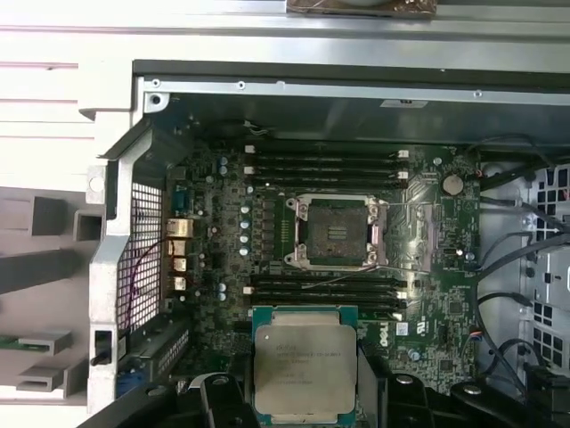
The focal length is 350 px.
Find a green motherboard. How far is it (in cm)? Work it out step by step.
Location: (365, 225)
Endpoints: (170, 257), (472, 270)
Size in the image = √((472 − 170)² + (270 − 257)²) = 302 px
Physical size ≈ 29.9 cm
Distance from the camera = focal length × physical size ÷ size in the image = 350 × 29.9 ÷ 302 = 34.7 cm
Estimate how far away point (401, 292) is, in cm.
33.6
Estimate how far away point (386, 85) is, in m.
0.206
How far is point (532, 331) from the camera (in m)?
0.360
